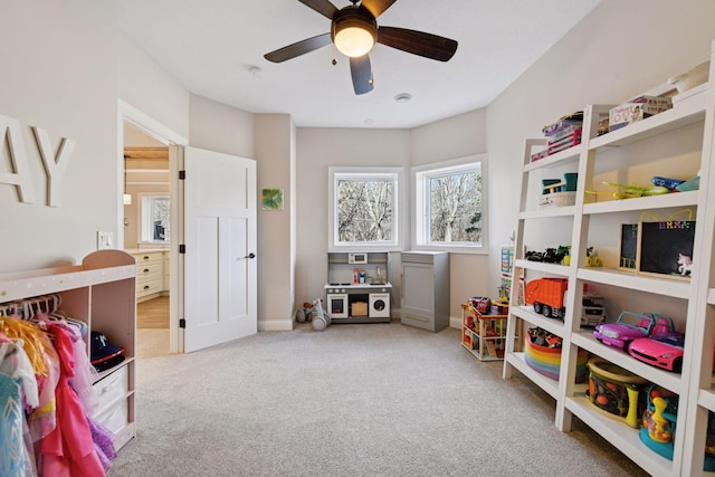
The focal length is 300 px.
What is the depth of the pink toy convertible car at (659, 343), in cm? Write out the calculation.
Endpoints: (627, 345), (682, 363)
Physical span ≈ 26.4 cm
Apparent span = √((682 − 627)² + (363 − 345)²) = 58 px
Distance = focal length × physical span / apparent span = 300 × 26.4 / 58 = 136.6 cm
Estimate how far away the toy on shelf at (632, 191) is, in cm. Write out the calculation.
Endpoints: (604, 185), (670, 190)
Physical span ≈ 33.1 cm
Apparent span = √((670 − 604)² + (190 − 185)²) = 66 px
Distance = focal length × physical span / apparent span = 300 × 33.1 / 66 = 150.5 cm
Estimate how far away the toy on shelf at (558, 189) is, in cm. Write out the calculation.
Endpoints: (541, 189), (577, 189)
Physical span ≈ 24.0 cm
Apparent span = 577 − 541 = 36 px
Distance = focal length × physical span / apparent span = 300 × 24.0 / 36 = 200.0 cm
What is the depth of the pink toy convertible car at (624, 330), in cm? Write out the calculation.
Endpoints: (600, 342), (653, 314)
Physical span ≈ 31.3 cm
Apparent span = √((653 − 600)² + (342 − 314)²) = 60 px
Distance = focal length × physical span / apparent span = 300 × 31.3 / 60 = 156.5 cm
